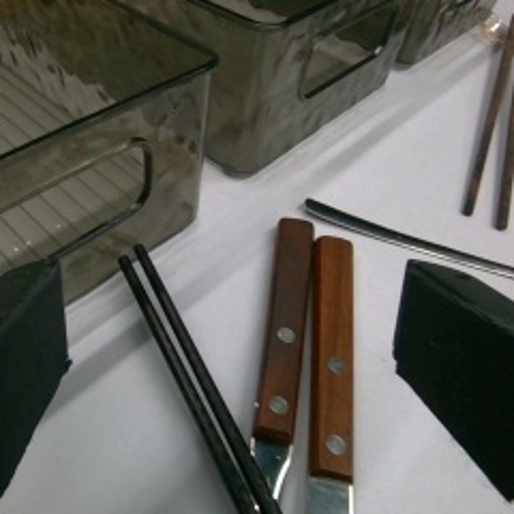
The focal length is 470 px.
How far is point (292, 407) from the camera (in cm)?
15.2
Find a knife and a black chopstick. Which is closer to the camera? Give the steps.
Knife: pixel (285, 318), depth: about 17.4 cm
Black chopstick: pixel (245, 485), depth: about 13.9 cm
Compare the depths: 13.9 < 17.4
Answer: black chopstick
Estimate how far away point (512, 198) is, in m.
0.241
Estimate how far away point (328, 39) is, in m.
0.321
